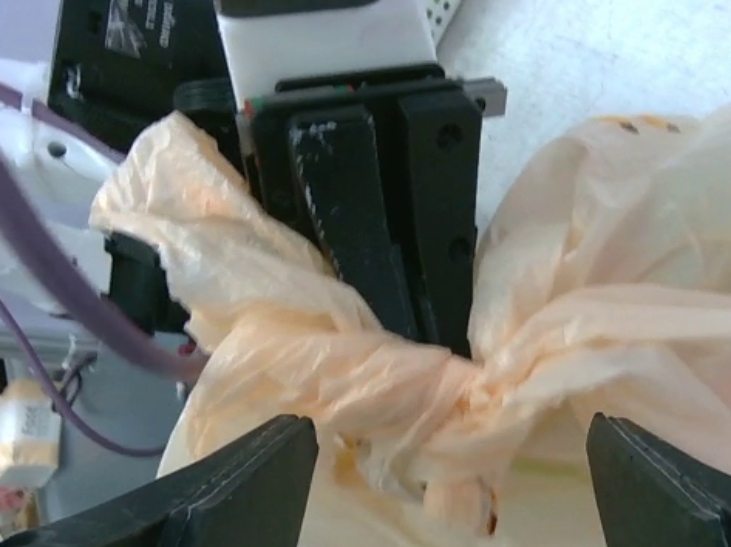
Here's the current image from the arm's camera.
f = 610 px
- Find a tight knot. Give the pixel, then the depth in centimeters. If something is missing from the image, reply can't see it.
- 411,380, 16 centimeters
